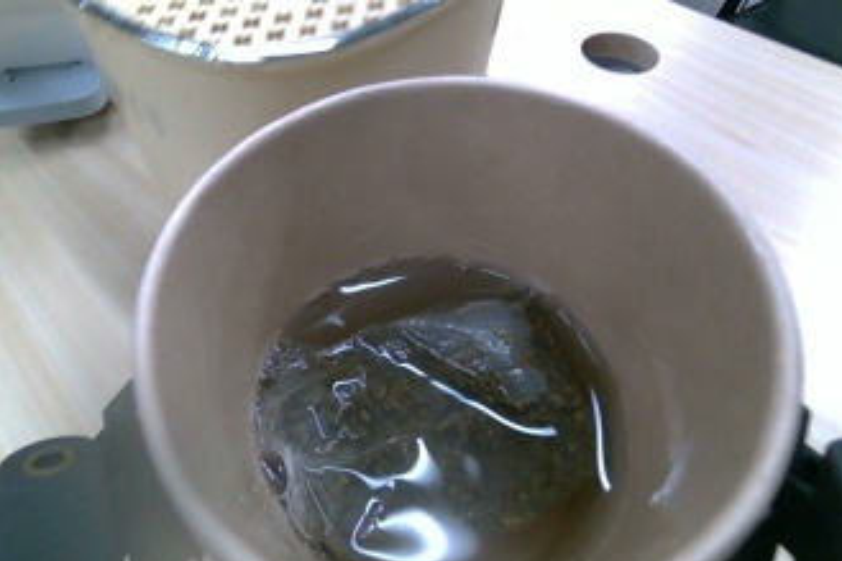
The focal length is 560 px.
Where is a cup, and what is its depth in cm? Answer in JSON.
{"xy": [464, 170], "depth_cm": 11.3}
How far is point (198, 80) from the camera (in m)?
0.145
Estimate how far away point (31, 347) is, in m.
0.240
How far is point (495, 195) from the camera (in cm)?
11.8
